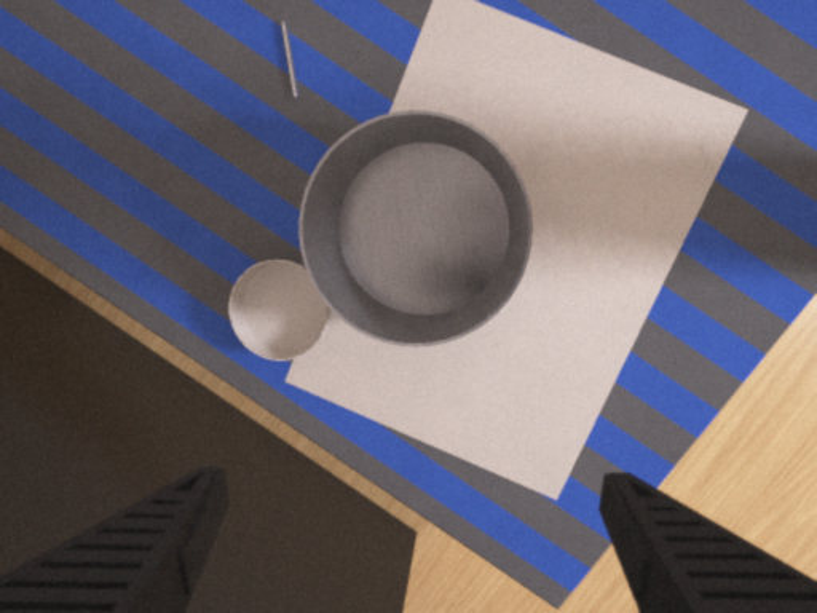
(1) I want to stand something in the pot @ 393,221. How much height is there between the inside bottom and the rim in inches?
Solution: 2.8
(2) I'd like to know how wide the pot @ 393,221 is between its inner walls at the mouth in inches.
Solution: 5.7
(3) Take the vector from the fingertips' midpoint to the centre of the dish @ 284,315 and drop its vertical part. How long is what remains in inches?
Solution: 5.2
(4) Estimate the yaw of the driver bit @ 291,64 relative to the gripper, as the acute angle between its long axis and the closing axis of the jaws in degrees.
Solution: 81
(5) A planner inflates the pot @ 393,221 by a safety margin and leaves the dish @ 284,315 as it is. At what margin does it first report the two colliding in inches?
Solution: 0.6
